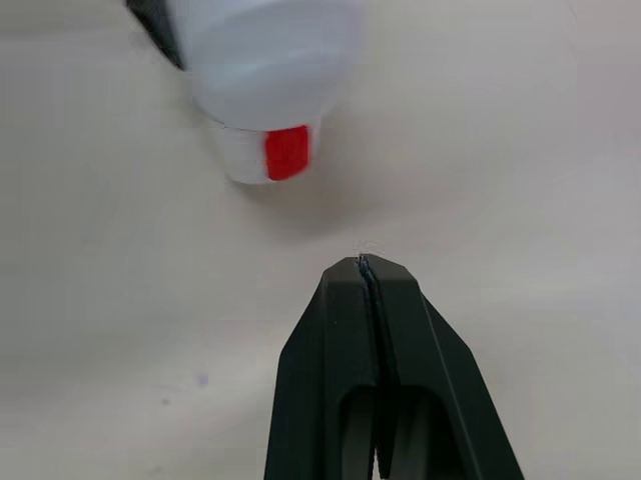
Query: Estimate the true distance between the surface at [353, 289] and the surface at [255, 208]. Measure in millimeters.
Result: 105
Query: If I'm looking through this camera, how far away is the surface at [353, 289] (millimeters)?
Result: 71
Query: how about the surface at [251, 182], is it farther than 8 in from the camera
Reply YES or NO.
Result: NO.
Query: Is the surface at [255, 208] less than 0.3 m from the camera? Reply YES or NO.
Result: YES.
